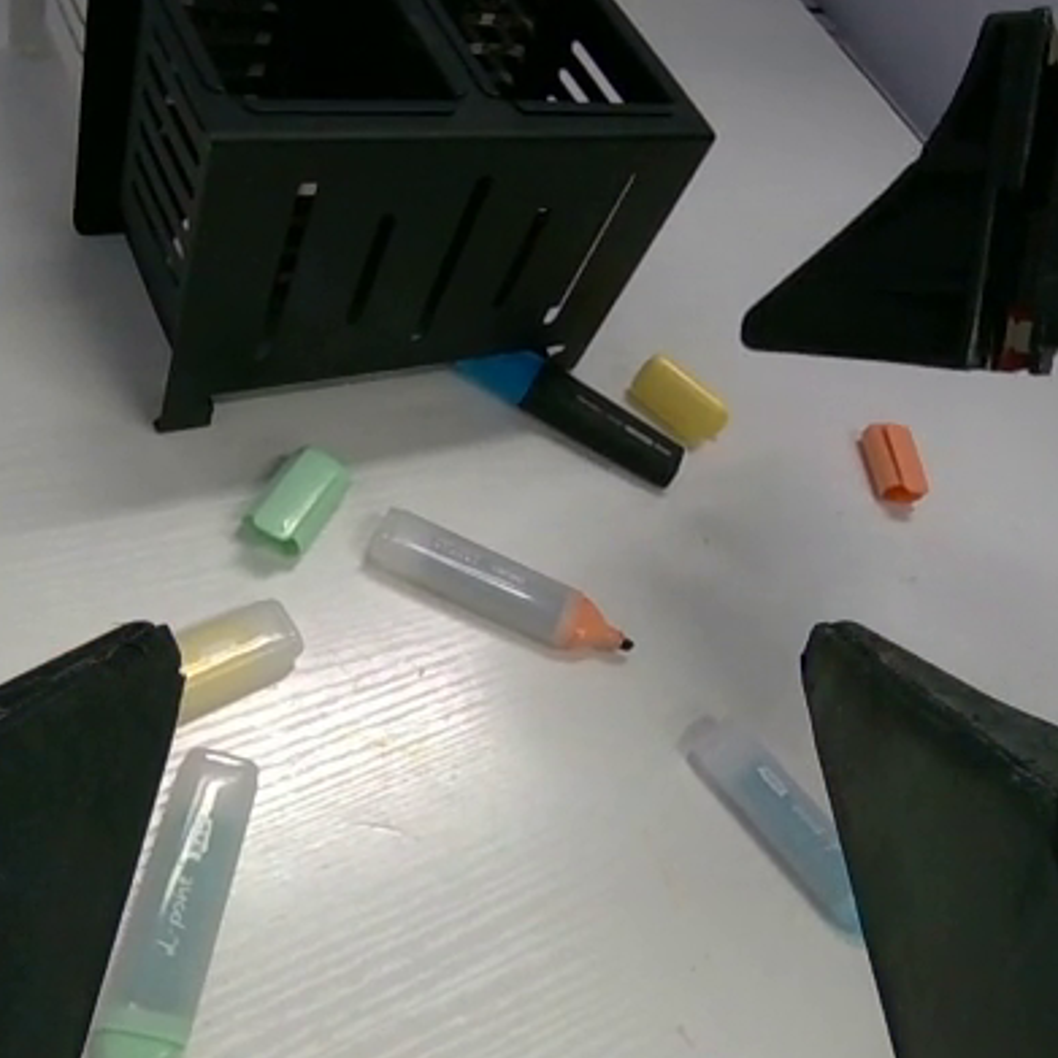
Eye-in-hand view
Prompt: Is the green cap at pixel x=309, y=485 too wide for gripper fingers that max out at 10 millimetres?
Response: Yes.

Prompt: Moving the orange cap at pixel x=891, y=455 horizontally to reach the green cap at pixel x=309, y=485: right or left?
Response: left

